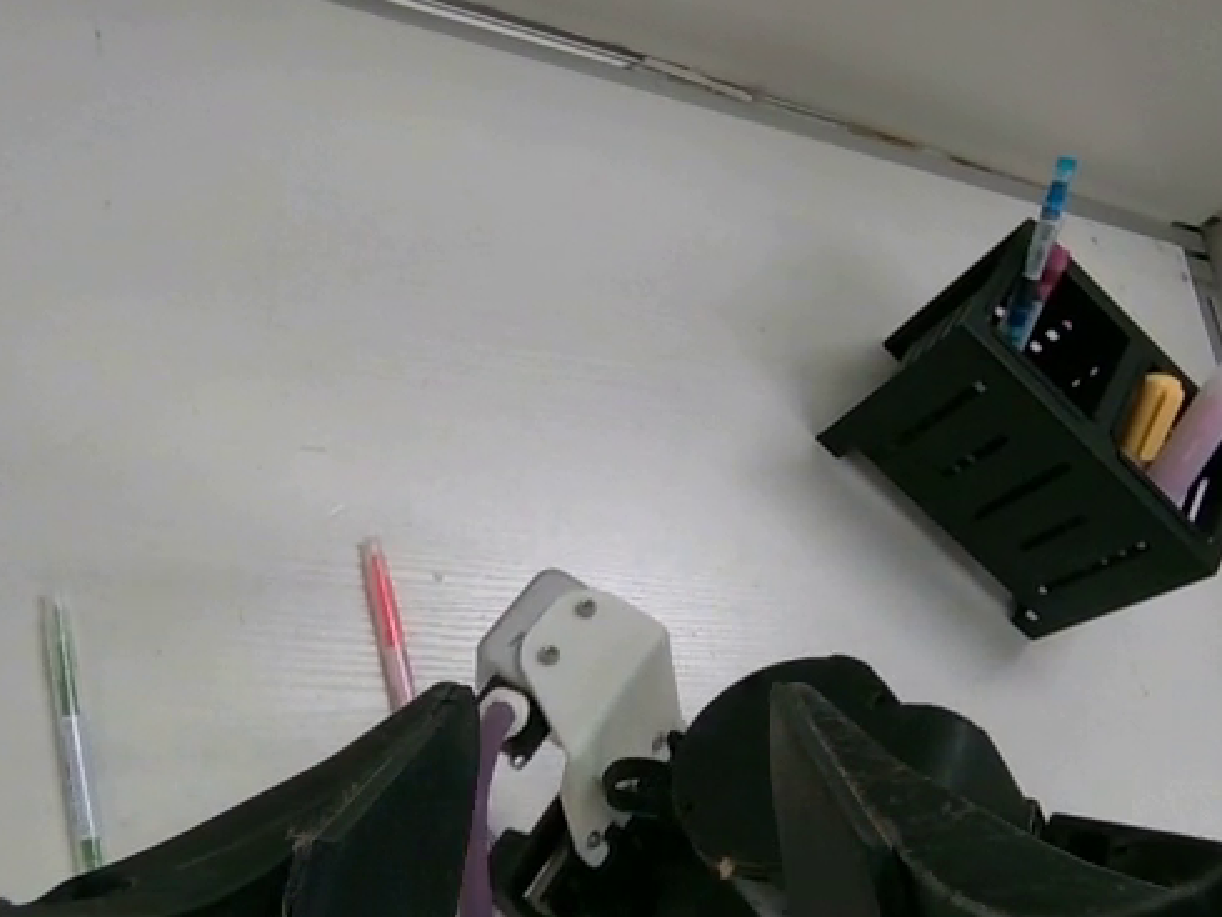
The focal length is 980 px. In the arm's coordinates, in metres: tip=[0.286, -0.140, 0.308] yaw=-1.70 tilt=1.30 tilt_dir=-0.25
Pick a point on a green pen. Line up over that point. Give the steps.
Green pen: pixel (56, 618)
Spot straight below the gripper: (346, 880)
Gap right in the picture ≈ -0.124 m
Gap up in the picture ≈ 0.095 m
Picture right, in the arm's axes = (cos(yaw), sin(yaw)) = (cos(-1.70), sin(-1.70)) = (-0.129, -0.992)
Picture up, in the arm's axes = (-sin(yaw), cos(yaw)) = (0.992, -0.129)
Move = gap right · picture right + gap up · picture up = -0.124 · (-0.129, -0.992) + 0.095 · (0.992, -0.129) = (0.110, 0.111) m
Target = tip + move = (0.286, -0.140) + (0.110, 0.111) = (0.396, -0.029) m
Length of the move = √(0.110² + 0.111²) = 0.156 m
Lined up before the move (within 0.02 m)? 0.156 ≥ 0.02, so no
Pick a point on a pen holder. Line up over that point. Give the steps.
Pen holder: pixel (993, 436)
Spot straight below the gripper: (346, 880)
Gap right in the picture ≈ 0.286 m
Gap up in the picture ≈ 0.226 m
Picture right, in the arm's axes = (cos(yaw), sin(yaw)) = (cos(-1.70), sin(-1.70)) = (-0.129, -0.992)
Picture up, in the arm's axes = (-sin(yaw), cos(yaw)) = (0.992, -0.129)
Move = gap right · picture right + gap up · picture up = 0.286 · (-0.129, -0.992) + 0.226 · (0.992, -0.129) = (0.187, -0.313) m
Target = tip + move = (0.286, -0.140) + (0.187, -0.313) = (0.473, -0.453) m
Length of the move = √(0.187² + (-0.313)²) = 0.365 m
Lined up before the move (within 0.02 m)? 0.365 ≥ 0.02, so no
